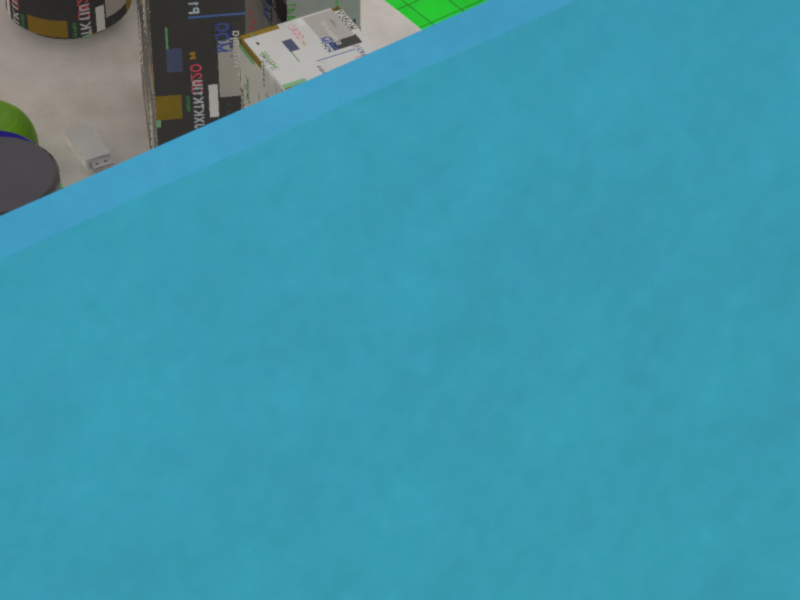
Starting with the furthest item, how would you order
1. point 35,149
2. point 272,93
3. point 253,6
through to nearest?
point 253,6 > point 272,93 > point 35,149

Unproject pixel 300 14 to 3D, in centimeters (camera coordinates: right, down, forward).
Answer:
(-6.6, -18.9, 203.4)

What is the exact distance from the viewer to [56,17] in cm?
213.1

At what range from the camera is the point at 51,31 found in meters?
2.14

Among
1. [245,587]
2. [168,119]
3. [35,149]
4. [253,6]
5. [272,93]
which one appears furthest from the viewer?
[253,6]

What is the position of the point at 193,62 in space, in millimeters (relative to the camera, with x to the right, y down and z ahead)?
(-124, -143, 1850)

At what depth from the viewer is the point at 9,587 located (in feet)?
3.81

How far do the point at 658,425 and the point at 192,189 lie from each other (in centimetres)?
34.7

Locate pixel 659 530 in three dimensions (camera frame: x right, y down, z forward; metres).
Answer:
(0.121, 0.107, 1.426)

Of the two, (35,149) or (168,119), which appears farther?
(168,119)

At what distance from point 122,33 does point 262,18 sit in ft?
0.42

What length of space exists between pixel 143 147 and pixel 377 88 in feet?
3.07

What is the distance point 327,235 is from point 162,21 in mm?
689

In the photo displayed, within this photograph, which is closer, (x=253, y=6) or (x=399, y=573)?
(x=399, y=573)

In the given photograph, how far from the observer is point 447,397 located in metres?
1.27

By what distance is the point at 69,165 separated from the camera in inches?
80.46

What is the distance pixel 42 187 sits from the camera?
151.6cm

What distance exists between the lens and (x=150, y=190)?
3.579ft

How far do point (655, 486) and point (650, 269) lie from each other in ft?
0.45

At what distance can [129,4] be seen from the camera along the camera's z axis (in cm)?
216.8

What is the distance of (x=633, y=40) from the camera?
1214 mm

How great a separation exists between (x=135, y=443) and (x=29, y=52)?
1017 millimetres
